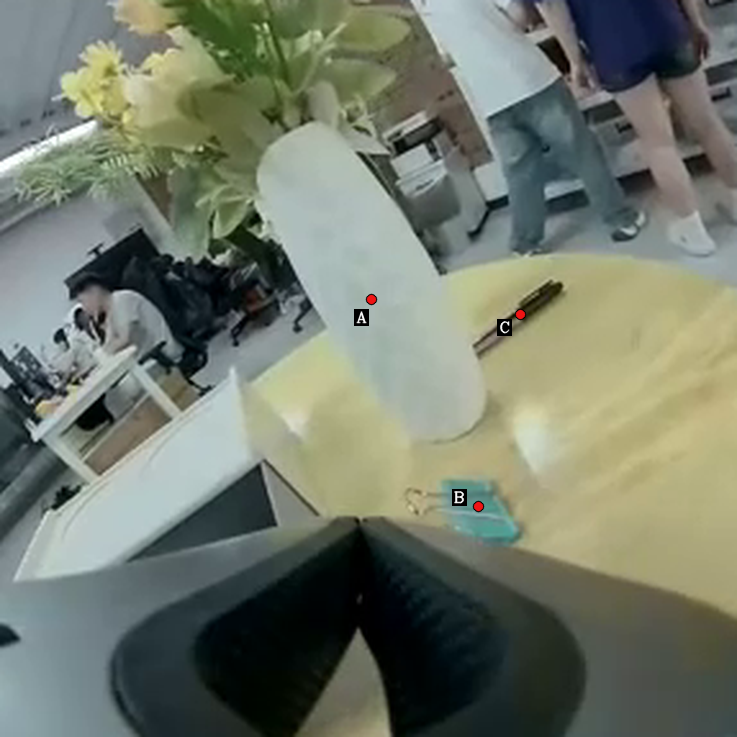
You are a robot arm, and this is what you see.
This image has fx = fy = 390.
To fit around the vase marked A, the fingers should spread 6.7 centimeters.
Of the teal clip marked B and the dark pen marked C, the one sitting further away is the dark pen.
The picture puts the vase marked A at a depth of 19.8 centimeters.
